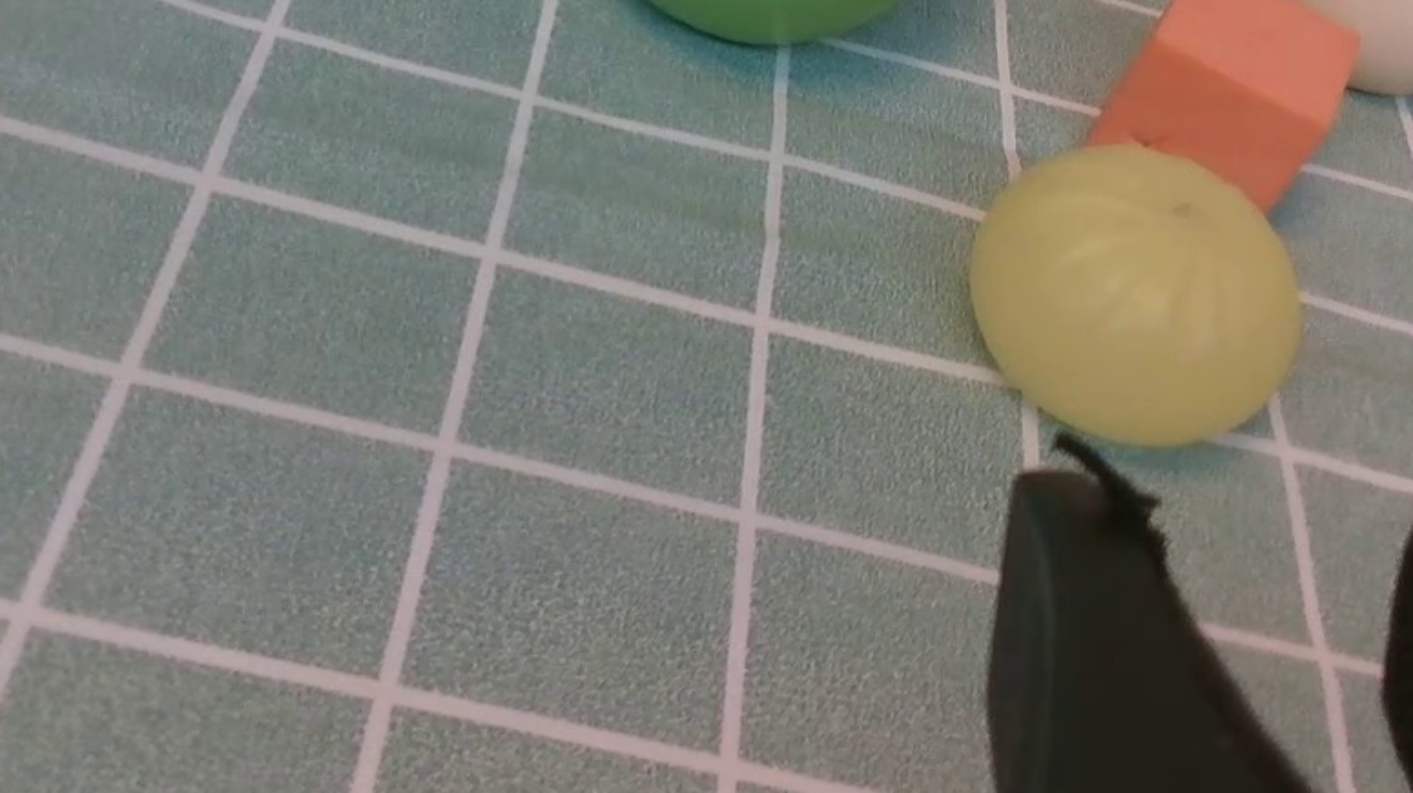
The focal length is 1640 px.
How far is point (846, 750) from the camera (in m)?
0.233
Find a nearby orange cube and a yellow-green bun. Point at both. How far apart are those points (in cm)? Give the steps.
Nearby orange cube: at (1229, 77), depth ≈ 30.5 cm
Yellow-green bun: at (1131, 296), depth ≈ 26.1 cm
Offset across the image ≈ 4.9 cm
Depth offset = 30.5 - 26.1 = 4.4 cm
Distance = sqrt(offset across the image^2 + depth offset^2) = sqrt(4.9^2 + 4.4^2) = 6.6 cm
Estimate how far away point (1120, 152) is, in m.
0.284
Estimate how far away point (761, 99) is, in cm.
32.1
